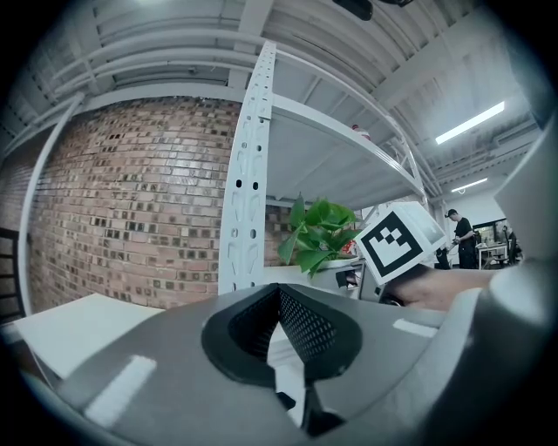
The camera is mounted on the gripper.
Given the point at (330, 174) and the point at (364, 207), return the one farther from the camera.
the point at (364, 207)
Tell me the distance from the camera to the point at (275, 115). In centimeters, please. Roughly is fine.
around 21 cm
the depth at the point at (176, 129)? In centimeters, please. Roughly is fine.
around 68 cm
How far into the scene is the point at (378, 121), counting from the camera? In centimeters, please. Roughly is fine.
around 57 cm
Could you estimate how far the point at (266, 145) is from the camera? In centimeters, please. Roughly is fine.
around 17 cm
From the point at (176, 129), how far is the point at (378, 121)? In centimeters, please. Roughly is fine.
around 134 cm
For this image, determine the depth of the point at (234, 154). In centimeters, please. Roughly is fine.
around 16 cm
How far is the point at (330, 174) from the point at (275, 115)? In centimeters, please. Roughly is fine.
around 37 cm
